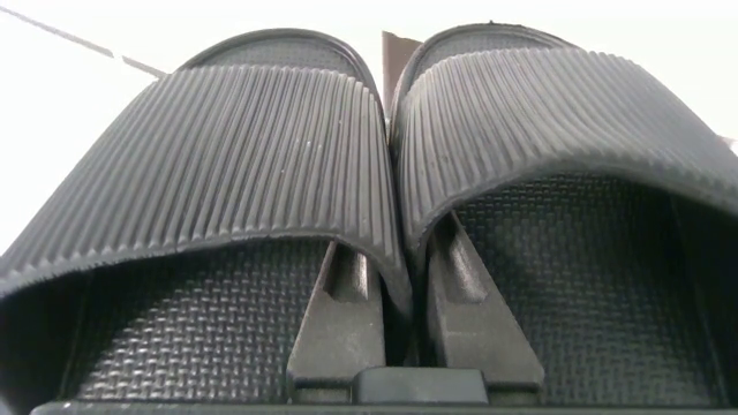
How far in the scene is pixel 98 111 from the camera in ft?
4.44

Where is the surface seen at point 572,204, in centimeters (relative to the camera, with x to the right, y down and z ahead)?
(5.9, -0.1, 10.9)

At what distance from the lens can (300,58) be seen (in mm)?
135

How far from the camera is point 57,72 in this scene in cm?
143.5

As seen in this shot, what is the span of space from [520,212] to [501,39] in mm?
75

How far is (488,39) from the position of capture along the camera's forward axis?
145 mm

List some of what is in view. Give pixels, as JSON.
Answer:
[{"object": "black slippers", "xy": [288, 137]}]

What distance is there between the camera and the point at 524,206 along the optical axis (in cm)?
10.9

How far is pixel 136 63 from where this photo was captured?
138.5 centimetres

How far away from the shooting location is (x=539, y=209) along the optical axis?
0.357ft

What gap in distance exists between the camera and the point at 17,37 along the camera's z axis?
1503 millimetres

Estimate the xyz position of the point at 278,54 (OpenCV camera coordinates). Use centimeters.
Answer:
(-3.2, -5.5, 13.6)
